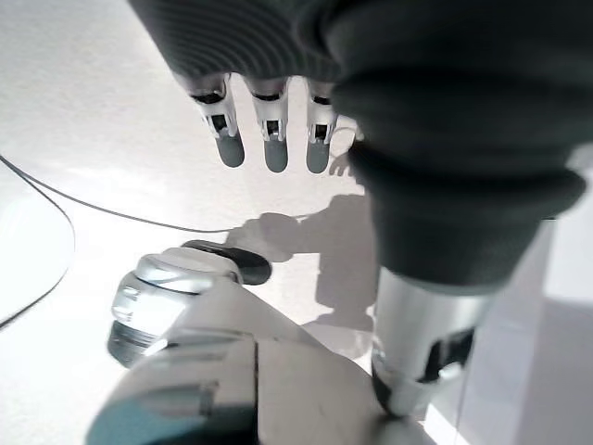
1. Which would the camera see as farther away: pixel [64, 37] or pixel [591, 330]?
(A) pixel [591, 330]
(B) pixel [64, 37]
(B)
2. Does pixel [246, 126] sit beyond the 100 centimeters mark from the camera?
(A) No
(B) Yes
(A)
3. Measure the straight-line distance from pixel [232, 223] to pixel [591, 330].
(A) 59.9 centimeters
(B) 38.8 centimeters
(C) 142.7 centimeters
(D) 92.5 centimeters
(A)
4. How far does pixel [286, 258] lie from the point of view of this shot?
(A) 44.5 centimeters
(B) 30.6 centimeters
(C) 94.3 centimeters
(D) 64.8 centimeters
(D)
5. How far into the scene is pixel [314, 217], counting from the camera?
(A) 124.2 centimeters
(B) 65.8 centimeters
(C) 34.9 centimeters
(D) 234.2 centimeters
(B)
